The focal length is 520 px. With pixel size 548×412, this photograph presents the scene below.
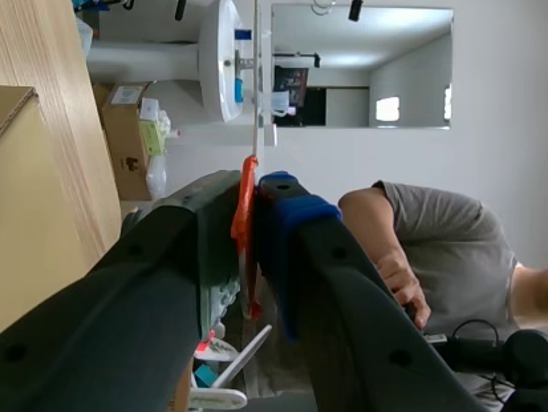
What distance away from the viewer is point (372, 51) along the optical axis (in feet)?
8.183

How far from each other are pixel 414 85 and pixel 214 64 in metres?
1.030

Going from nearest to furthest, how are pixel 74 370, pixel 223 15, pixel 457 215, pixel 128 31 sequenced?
pixel 74 370 → pixel 457 215 → pixel 223 15 → pixel 128 31

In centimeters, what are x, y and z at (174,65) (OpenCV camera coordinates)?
(-42.6, -60.2, 222.0)

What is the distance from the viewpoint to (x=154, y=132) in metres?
2.072

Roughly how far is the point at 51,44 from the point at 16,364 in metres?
0.430

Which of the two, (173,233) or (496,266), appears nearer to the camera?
(173,233)

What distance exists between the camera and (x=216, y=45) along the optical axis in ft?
6.811

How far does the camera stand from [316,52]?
8.248 ft

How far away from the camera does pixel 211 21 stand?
6.767 feet

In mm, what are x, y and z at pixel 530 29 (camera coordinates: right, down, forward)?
(1212, -832, 2338)

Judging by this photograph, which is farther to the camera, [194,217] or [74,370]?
[194,217]

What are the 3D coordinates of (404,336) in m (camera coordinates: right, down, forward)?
(0.018, 0.018, 0.070)

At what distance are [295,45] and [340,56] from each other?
0.231m

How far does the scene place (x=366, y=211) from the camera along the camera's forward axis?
92.4 centimetres

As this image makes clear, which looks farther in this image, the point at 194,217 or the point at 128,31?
the point at 128,31

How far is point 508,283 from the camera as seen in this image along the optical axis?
39.74 inches

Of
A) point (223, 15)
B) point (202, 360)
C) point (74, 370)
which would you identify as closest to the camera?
point (74, 370)

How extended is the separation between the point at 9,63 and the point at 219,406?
19.72 inches

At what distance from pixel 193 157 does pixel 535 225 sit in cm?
168.3

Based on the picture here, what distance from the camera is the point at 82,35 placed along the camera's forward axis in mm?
1832

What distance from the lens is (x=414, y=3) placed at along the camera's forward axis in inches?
92.13

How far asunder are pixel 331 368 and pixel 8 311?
0.126 metres
